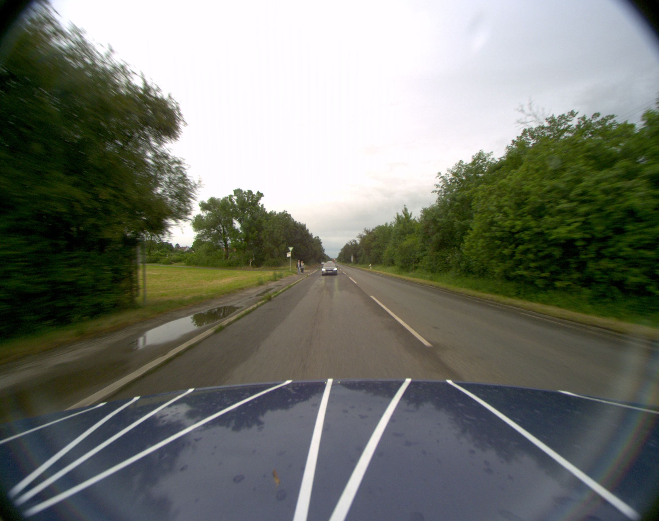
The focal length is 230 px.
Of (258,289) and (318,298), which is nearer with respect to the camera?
(318,298)

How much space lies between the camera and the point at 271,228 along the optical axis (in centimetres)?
4383

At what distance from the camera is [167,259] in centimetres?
5593

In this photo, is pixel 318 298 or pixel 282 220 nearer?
pixel 318 298

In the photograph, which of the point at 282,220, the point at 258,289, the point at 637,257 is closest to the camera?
the point at 637,257

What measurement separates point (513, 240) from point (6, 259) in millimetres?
14426

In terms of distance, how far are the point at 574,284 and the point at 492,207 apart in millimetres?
3987

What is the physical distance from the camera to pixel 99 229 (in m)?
5.70

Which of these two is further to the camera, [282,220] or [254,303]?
[282,220]

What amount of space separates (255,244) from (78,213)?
145ft

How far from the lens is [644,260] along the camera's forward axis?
246 inches

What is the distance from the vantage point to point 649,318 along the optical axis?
263 inches

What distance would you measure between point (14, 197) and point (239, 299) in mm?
6818

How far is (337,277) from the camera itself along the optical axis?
23.8 meters

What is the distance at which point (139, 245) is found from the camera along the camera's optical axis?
302 inches

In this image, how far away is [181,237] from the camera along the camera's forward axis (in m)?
8.82

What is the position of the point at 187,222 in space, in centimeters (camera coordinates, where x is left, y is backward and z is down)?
(603, -973, -169)

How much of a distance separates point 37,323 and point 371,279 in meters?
18.5

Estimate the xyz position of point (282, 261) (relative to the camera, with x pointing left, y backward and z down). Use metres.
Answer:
(9.06, -43.60, -0.23)

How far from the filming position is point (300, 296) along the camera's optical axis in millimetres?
11347

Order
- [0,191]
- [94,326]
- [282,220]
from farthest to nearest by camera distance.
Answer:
[282,220]
[94,326]
[0,191]

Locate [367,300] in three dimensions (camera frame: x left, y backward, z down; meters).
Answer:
(-1.53, -9.78, 1.55)

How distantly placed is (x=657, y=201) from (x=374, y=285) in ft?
38.5
